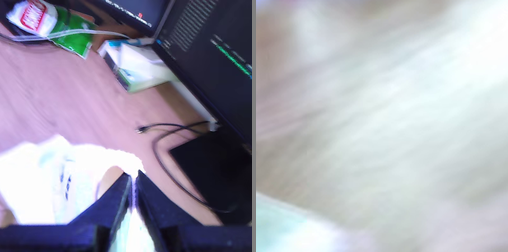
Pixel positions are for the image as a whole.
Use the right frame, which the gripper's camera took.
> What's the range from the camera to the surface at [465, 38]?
It's about 45.4 centimeters away.
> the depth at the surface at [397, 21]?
47.7 centimeters.
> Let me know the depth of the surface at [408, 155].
Its depth is about 33.7 centimeters.
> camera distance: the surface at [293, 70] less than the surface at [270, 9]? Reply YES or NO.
YES
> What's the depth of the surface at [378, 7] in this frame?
50.0 centimeters.
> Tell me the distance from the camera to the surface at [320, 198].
That's 30.6 centimeters.
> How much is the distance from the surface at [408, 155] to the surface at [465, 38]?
That's roughly 15.1 centimeters.
